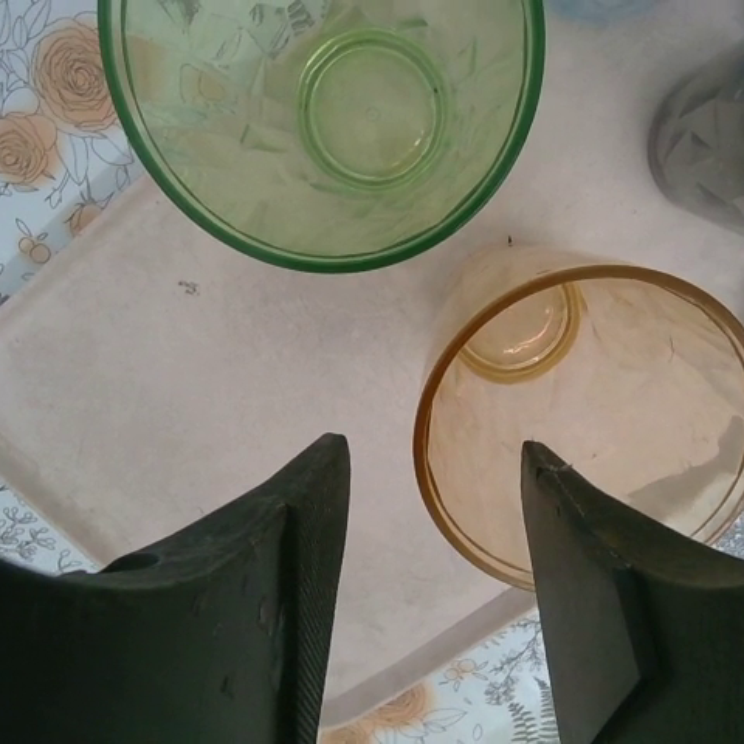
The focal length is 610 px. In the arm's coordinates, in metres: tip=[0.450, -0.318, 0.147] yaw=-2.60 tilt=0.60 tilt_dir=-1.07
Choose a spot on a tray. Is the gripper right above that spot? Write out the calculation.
Tray: at (172, 374)
Where the gripper would land: (433, 449)
Error right in the picture ≈ -0.117 m
Error up in the picture ≈ -0.016 m, ignoring height (the point only appears above the landing spot because of the viewpoint)
Picture right, in the arm's axes = (cos(yaw), sin(yaw)) = (cos(-2.60), sin(-2.60)) = (-0.857, -0.516)
Picture up, in the arm's axes = (-sin(yaw), cos(yaw)) = (0.516, -0.857)
Move = error right × picture right + error up × picture up = -0.117 × (-0.857, -0.516) + (-0.016) × (0.516, -0.857) = (0.092, 0.074) m
Goal = tip + move = (0.450, -0.318) + (0.092, 0.074) = (0.542, -0.244) m
Length of the move = √(0.092² + 0.074²) = 0.118 m
Lined up (within 0.02 m)? 0.118 ≥ 0.02, so no
